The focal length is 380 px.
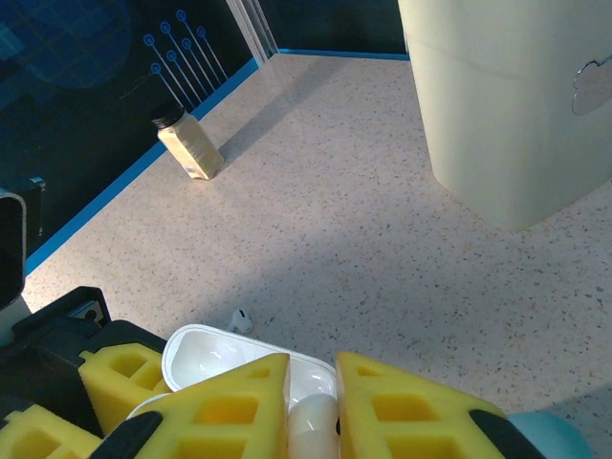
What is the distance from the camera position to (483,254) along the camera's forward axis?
31.0 centimetres

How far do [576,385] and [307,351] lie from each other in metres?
0.187

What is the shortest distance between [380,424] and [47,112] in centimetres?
66.3

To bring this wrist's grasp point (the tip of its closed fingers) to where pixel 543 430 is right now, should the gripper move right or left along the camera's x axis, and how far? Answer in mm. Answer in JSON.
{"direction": "right", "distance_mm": 129}

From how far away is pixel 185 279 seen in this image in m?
0.418

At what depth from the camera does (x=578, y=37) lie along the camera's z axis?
19.1 cm

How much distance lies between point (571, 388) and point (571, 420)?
1.9cm

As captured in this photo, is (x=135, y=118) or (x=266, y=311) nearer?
(x=266, y=311)

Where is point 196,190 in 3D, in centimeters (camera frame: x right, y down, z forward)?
(-15.4, -5.9, 52.1)

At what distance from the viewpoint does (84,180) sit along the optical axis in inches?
24.29

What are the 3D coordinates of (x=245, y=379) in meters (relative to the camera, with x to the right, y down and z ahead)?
(-0.013, 0.030, 0.076)

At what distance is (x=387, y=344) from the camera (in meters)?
0.292

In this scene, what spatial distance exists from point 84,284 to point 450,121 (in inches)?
18.38

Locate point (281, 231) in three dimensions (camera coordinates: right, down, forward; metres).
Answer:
(-0.028, -0.002, 0.411)

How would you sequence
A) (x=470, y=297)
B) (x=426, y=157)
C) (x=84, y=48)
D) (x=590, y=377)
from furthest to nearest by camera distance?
(x=84, y=48), (x=426, y=157), (x=470, y=297), (x=590, y=377)

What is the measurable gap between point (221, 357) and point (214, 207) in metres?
0.385

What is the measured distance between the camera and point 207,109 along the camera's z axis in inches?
27.31

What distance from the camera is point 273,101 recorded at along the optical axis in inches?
23.58

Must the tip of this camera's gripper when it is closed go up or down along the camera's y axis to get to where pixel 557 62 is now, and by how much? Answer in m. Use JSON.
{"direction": "up", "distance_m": 0.126}

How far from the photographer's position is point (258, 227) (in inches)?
16.87

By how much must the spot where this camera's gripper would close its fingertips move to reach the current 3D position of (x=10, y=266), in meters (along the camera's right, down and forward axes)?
(-0.091, -0.025, 0.019)

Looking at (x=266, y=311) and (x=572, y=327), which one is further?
(x=266, y=311)

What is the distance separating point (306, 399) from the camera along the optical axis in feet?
0.298

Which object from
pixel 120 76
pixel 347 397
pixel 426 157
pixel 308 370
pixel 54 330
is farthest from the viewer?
pixel 120 76

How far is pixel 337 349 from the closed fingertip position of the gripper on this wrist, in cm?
22.2

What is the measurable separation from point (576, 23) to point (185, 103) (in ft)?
2.107
